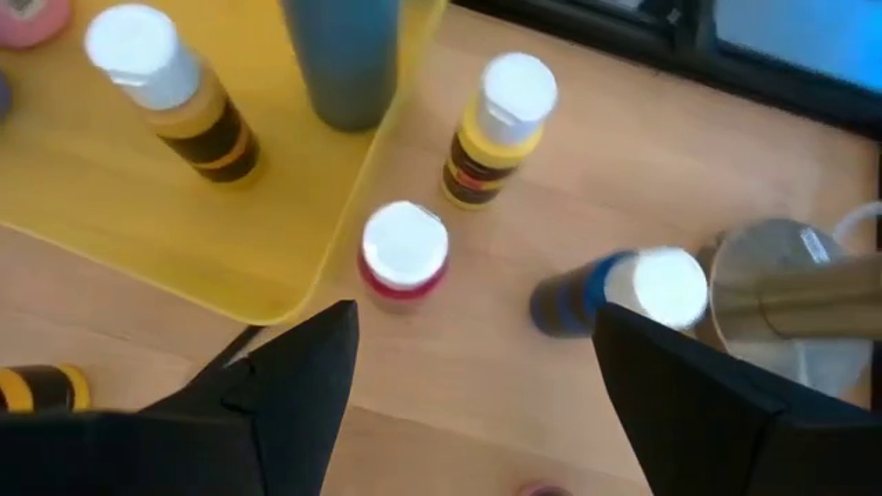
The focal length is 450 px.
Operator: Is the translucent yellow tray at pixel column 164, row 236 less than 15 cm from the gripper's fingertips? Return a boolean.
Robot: False
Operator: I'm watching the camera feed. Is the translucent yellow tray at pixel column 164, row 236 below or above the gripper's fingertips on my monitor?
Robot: Above
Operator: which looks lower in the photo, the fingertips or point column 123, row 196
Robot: The fingertips
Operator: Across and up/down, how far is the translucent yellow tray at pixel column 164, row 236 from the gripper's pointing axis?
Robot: Left 15.1 cm / down 2.0 cm
